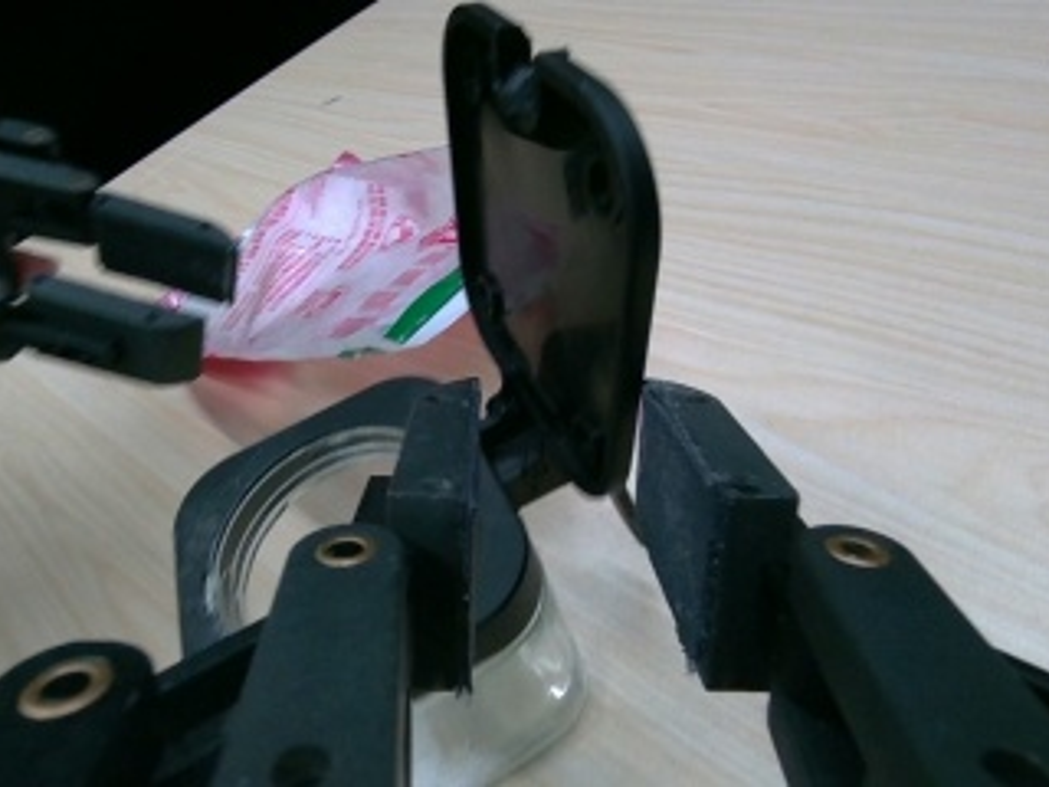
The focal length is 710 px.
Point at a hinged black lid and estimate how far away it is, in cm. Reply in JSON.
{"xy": [552, 247], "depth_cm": 11.7}
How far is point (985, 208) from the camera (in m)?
0.281
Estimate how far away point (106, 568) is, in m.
0.272
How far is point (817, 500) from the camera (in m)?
0.218
